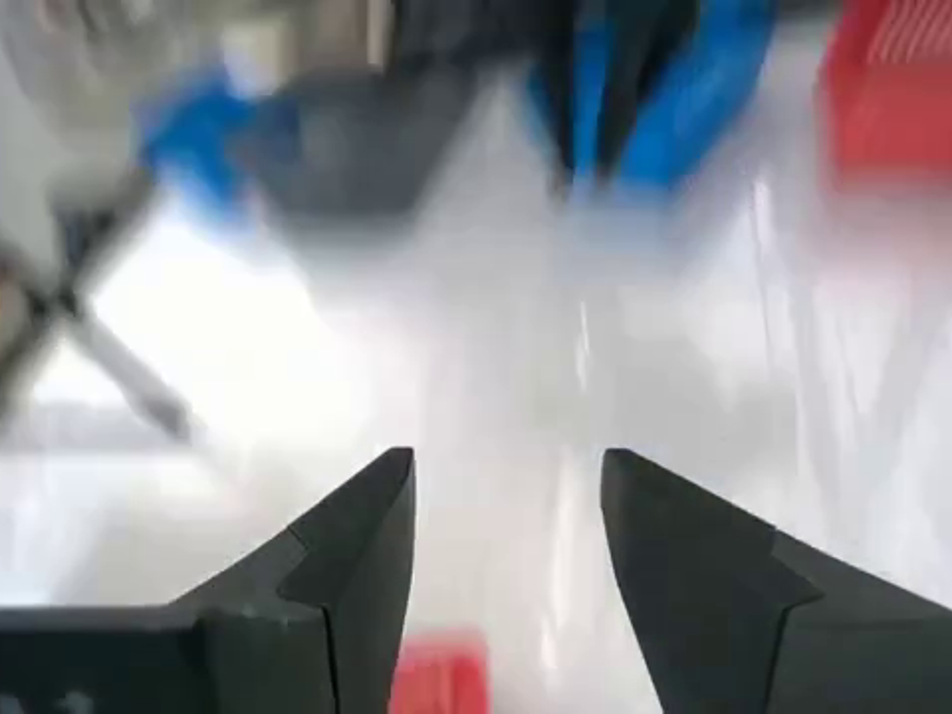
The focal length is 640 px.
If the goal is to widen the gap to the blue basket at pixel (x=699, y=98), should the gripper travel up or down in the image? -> Down
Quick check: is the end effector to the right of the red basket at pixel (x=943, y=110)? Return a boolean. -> False
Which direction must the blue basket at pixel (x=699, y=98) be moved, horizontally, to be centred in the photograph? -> Left
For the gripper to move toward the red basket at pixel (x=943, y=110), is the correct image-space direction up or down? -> Up
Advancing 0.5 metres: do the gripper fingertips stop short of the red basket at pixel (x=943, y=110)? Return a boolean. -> False
